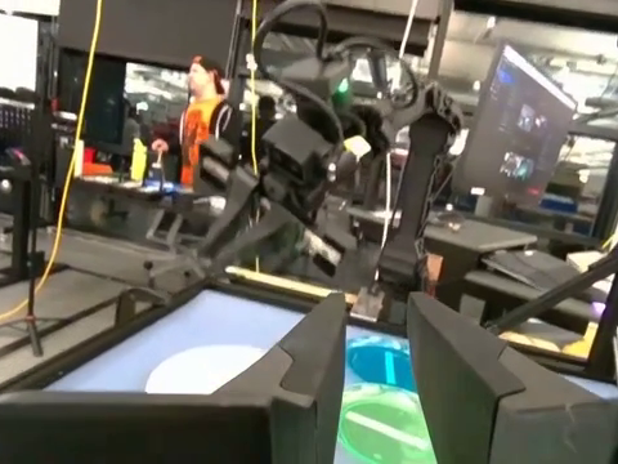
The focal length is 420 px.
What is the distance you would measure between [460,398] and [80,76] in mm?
3298

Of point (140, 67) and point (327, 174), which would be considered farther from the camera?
point (140, 67)

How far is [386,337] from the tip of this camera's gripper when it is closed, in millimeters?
630

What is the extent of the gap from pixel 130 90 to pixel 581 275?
3194mm

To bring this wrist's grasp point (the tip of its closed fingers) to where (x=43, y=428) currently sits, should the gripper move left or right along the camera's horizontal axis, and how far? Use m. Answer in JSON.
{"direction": "left", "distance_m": 0.040}

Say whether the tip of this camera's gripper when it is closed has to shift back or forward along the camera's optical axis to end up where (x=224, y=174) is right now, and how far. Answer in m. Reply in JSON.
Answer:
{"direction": "forward", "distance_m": 0.304}

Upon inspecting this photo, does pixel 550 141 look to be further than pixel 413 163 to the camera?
Yes

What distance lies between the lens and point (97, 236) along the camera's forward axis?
135.88 inches

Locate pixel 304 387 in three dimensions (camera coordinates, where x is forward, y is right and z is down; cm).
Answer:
(6.0, -0.1, 2.2)

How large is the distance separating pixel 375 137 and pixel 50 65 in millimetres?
2986

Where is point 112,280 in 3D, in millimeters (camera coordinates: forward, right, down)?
(2641, -1206, 299)

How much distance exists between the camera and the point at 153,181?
2.190 m

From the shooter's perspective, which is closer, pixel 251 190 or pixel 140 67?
pixel 251 190

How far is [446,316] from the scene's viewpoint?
0.088m

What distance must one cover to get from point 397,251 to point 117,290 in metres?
2.197

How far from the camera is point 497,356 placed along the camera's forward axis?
6.8 centimetres

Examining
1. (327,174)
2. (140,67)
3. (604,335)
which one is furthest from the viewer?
(140,67)

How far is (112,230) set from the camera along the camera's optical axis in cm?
351.2

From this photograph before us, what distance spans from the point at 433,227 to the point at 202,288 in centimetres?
68.0

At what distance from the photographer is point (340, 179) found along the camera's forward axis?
0.417m

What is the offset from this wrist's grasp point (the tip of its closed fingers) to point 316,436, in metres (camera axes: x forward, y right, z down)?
(-0.051, -0.016, 0.008)

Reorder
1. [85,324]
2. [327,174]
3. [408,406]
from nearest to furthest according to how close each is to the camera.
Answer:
[327,174]
[408,406]
[85,324]

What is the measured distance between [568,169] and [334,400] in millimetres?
3778

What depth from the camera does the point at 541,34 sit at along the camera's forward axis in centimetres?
240.3

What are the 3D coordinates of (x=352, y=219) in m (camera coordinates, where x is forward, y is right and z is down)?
(1.242, 0.131, -0.036)

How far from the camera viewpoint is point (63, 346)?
184.8 cm

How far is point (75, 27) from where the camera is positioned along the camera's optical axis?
2702 millimetres
